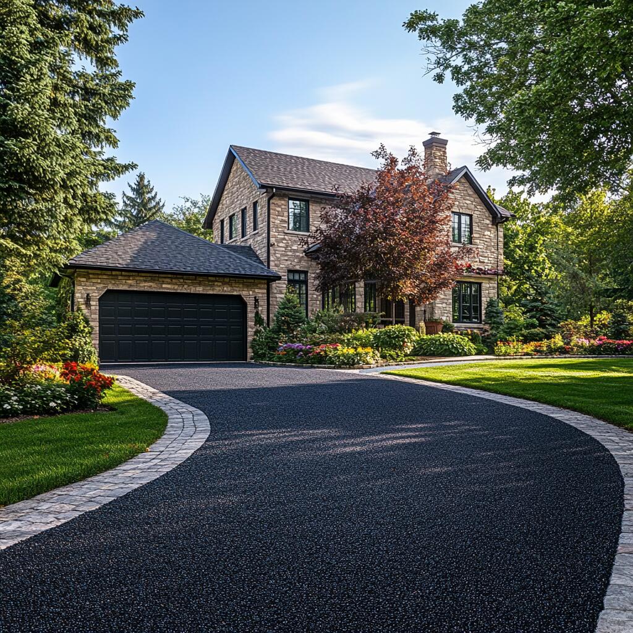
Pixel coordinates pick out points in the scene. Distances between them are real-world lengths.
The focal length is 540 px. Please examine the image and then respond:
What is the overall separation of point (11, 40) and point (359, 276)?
11.9 metres

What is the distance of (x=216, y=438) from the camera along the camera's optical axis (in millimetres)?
6102

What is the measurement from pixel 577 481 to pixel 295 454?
8.30 feet

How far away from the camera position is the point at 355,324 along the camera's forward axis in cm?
1864

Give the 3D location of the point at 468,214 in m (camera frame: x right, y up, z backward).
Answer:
(7.03, 4.74, -24.81)

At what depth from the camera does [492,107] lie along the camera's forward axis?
11.9m

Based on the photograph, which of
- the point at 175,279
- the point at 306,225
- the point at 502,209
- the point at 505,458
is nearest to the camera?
the point at 505,458

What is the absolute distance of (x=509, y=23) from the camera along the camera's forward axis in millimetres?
10273

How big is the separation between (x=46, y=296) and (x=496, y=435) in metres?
23.5

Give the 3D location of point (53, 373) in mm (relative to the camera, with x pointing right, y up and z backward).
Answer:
(-4568, -982, -9297)

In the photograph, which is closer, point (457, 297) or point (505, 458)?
point (505, 458)

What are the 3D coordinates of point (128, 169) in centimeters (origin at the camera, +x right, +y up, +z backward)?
(-575, 448, -1634)

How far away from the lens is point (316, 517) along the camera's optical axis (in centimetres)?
360

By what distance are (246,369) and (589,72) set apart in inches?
405

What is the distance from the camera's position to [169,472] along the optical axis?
4.73 meters

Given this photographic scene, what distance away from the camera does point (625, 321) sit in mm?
23125

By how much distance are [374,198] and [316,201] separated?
3811 millimetres

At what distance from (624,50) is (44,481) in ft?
28.3

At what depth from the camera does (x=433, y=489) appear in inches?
165

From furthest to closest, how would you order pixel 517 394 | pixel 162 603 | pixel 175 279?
pixel 175 279 > pixel 517 394 > pixel 162 603

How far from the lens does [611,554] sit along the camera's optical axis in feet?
9.83

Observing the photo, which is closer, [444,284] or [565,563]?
[565,563]
